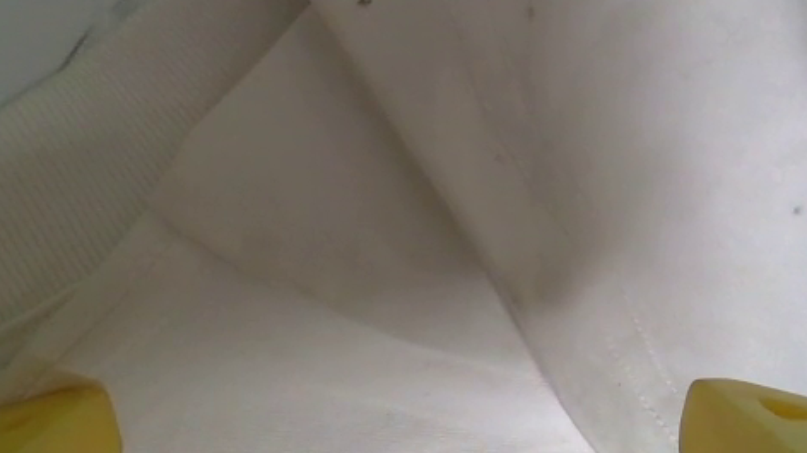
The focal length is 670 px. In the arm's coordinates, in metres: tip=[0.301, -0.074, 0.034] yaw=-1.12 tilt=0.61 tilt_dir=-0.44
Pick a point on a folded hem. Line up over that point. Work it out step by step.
Folded hem: at (515, 101)
Going straight down, the gripper lands at: (336, 365)
Gap right in the picture ~ 0.036 m
Gap up in the picture ~ 0.044 m
Picture right, in the arm's axes = (cos(yaw), sin(yaw)) = (cos(-1.12), sin(-1.12)) = (0.436, -0.900)
Picture up, in the arm's axes = (-sin(yaw), cos(yaw)) = (0.900, 0.436)
Move = gap right * picture right + gap up * picture up = 0.036 * (0.436, -0.900) + 0.044 * (0.900, 0.436) = (0.055, -0.013) m
Goal = tip + move = (0.301, -0.074) + (0.055, -0.013) = (0.356, -0.087) m
Length of the move = sqrt(0.055**2 + (-0.013)**2) = 0.057 m
Lined up before the move (within 0.02 m)? 0.057 >= 0.02, so no
